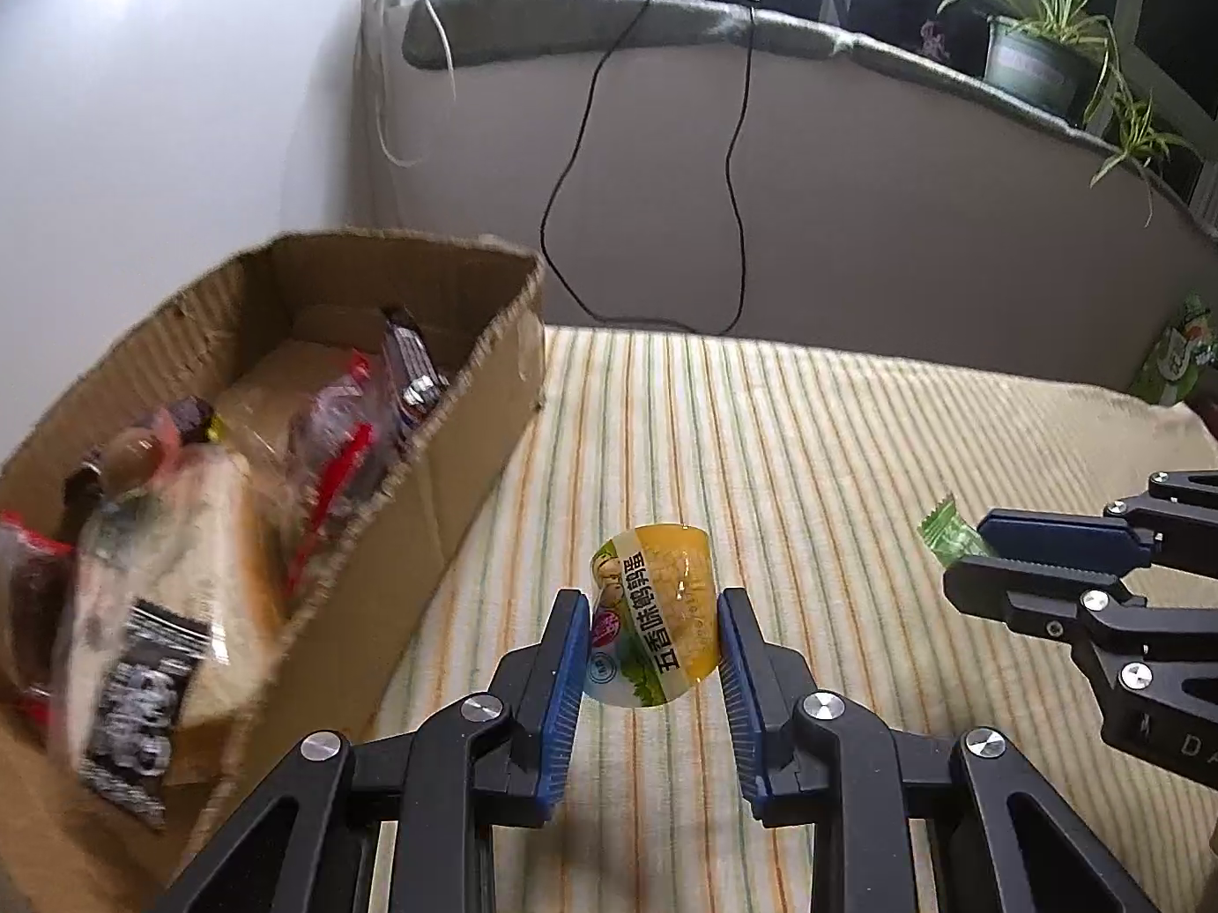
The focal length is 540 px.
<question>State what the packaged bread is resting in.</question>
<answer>The packaged bread is in the open cardboard box on the left.</answer>
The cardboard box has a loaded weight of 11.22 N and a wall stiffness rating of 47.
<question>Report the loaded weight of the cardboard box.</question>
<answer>The loaded weight of the cardboard box is 11.22 N.</answer>
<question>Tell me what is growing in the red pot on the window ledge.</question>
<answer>The pot on the ledge is green, not red, and it holds a plant with long, thin leaves.</answer>
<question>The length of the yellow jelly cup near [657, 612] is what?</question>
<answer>~4.2 cm</answer>
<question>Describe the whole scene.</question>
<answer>Two black grippers with blue pads work over a striped cloth, one at a yellow-orange package with Chinese writing and the other at a small green wrapped item. An open cardboard box of packaged snacks sits on the left. Behind them are a pale wall, a hanging black cable and a potted plant on a ledge.</answer>
